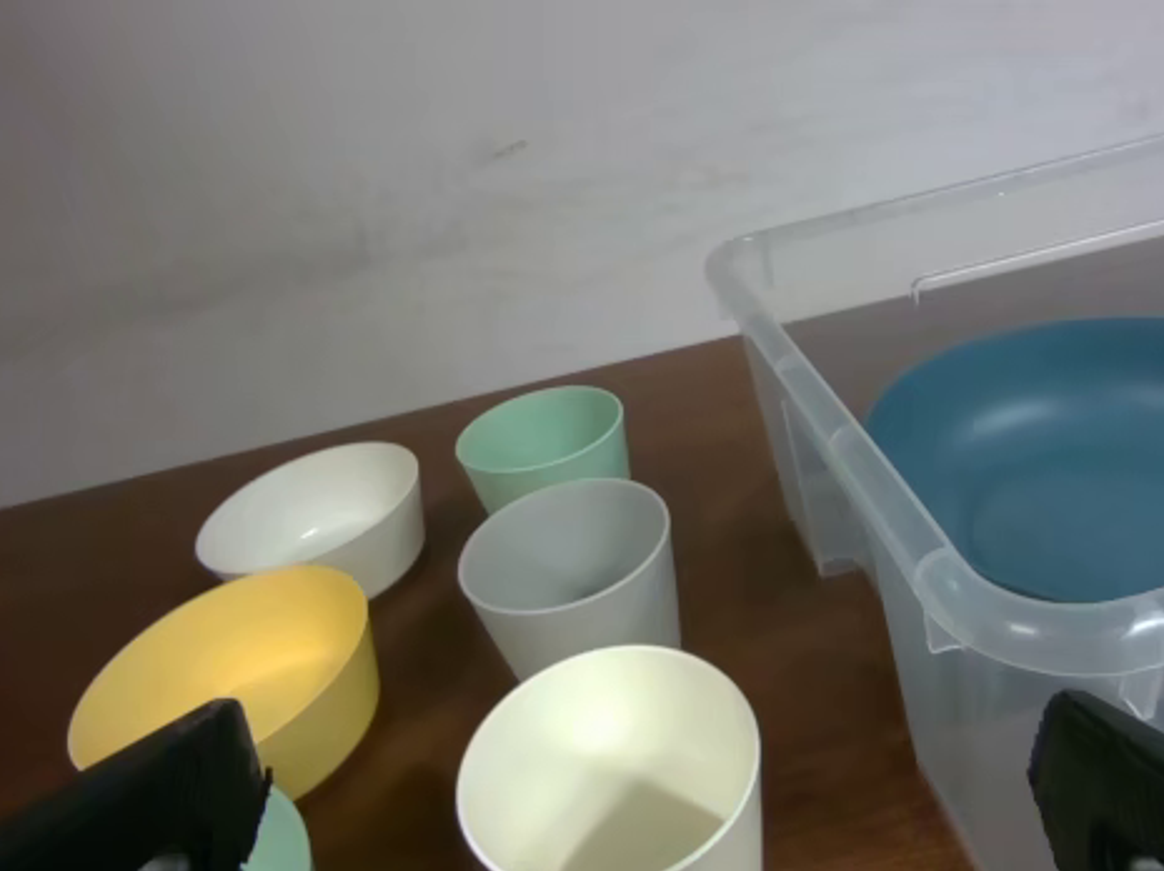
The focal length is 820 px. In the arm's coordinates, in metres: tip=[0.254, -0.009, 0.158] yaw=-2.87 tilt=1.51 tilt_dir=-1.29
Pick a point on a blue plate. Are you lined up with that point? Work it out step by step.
Blue plate: at (1130, 454)
Going straight down, the gripper lands: below the picture
Offset right in the picture ≈ 0.187 m
Offset up in the picture ≈ 0.247 m
Picture right, in the arm's axes = (cos(yaw), sin(yaw)) = (cos(-2.87), sin(-2.87)) = (-0.963, -0.268)
Picture up, in the arm's axes = (-sin(yaw), cos(yaw)) = (0.268, -0.963)
Move = offset right * picture right + offset up * picture up = 0.187 * (-0.963, -0.268) + 0.247 * (0.268, -0.963) = (-0.114, -0.288) m
Target = tip + move = (0.254, -0.009) + (-0.114, -0.288) = (0.140, -0.297) m
Distance to move = sqrt((-0.114)^2 + (-0.288)^2) = 0.310 m
Lined up (within 0.02 m)? 0.310 >= 0.02, so no
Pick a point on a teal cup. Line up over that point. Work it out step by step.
Teal cup: at (544, 439)
Going straight down, the gripper lands: below the picture
Offset right in the picture ≈ -0.076 m
Offset up in the picture ≈ 0.284 m
Picture right, in the arm's axes = (cos(yaw), sin(yaw)) = (cos(-2.87), sin(-2.87)) = (-0.963, -0.268)
Picture up, in the arm's axes = (-sin(yaw), cos(yaw)) = (0.268, -0.963)
Move = offset right * picture right + offset up * picture up = -0.076 * (-0.963, -0.268) + 0.284 * (0.268, -0.963) = (0.149, -0.253) m
Target = tip + move = (0.254, -0.009) + (0.149, -0.253) = (0.403, -0.262) m
Distance to move = sqrt(0.149^2 + (-0.253)^2) = 0.294 m
Already lined up (within 0.02 m)? 0.294 >= 0.02, so no
